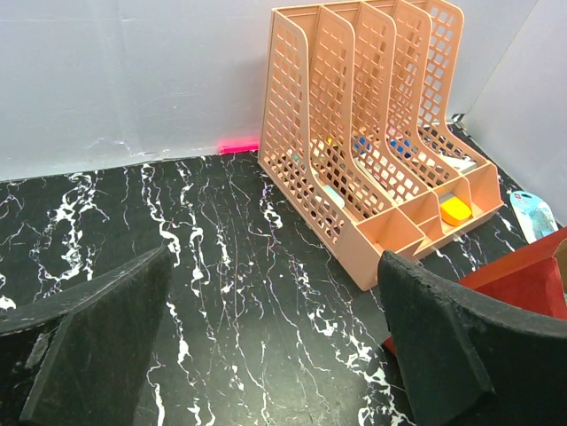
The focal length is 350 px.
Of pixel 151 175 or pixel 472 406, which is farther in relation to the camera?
pixel 151 175

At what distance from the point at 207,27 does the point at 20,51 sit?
0.26 m

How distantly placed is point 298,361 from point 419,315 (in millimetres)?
364

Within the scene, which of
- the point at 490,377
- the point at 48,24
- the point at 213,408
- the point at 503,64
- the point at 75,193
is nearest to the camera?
the point at 490,377

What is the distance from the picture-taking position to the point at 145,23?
49.5 centimetres

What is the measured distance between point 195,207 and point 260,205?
109 millimetres

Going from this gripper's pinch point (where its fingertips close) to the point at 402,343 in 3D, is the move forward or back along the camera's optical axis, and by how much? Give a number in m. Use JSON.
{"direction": "back", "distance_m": 0.030}

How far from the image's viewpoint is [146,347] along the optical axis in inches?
4.84

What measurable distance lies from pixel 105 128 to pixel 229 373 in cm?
44.4

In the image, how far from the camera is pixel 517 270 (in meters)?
0.27

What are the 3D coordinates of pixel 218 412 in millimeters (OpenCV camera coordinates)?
(-66, 221, 387)

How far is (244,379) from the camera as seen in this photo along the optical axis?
16.26 inches

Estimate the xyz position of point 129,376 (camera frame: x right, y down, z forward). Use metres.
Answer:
(-0.047, 0.051, 0.109)

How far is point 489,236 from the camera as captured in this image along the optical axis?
612mm

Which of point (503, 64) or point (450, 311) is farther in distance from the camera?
point (503, 64)

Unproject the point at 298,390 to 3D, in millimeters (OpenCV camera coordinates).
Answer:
(25, 209, 412)

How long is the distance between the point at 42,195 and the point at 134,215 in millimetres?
156

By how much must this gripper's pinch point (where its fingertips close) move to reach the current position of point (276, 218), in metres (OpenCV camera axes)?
(0.001, -0.013, 0.433)

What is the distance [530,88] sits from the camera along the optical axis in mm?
722

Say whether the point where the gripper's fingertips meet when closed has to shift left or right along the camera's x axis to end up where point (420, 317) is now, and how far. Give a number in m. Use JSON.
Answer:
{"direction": "right", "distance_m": 0.045}

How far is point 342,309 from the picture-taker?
1.602 feet

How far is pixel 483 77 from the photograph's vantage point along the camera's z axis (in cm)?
80.1

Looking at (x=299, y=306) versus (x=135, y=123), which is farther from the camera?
(x=135, y=123)

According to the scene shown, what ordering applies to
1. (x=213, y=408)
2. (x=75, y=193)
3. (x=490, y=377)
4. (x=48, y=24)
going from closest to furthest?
(x=490, y=377), (x=213, y=408), (x=48, y=24), (x=75, y=193)

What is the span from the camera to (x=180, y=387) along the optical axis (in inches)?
15.71

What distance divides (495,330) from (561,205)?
0.82 metres

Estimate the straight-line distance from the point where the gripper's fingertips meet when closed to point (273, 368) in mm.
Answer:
324
